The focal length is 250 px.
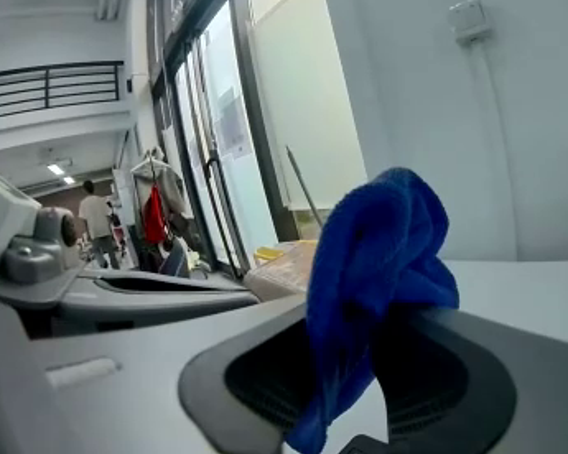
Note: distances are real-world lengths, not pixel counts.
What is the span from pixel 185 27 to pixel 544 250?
292.6cm

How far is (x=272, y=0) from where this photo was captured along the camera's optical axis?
44.71 inches

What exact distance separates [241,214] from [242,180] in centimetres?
33.7

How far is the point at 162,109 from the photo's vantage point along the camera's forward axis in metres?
3.275

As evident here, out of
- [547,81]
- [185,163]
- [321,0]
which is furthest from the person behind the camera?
[185,163]

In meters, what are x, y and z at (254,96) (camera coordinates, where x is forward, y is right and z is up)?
(1.464, -0.220, 0.810)

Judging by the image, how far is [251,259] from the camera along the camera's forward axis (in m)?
2.289

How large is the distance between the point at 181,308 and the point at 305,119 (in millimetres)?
1275

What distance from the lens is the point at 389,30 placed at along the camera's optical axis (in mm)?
460

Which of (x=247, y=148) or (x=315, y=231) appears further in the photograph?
(x=247, y=148)

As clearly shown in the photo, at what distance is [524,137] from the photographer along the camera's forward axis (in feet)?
1.087

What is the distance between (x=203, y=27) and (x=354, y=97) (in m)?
2.054

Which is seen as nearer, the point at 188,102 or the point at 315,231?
the point at 315,231

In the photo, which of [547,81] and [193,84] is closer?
[547,81]

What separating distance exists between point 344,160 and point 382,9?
71.9cm

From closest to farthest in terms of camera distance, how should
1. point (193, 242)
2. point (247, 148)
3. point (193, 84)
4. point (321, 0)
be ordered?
point (321, 0) < point (247, 148) < point (193, 84) < point (193, 242)

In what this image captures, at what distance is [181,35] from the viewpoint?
6.627ft

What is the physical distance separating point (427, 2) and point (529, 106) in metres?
0.345

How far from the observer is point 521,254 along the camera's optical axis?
41.8cm

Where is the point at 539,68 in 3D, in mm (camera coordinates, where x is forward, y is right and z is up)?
(251, 483, 294)

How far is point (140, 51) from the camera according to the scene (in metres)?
3.119

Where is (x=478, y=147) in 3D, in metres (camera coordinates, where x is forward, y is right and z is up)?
(0.417, 0.422, 0.164)

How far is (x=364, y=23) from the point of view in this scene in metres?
0.501
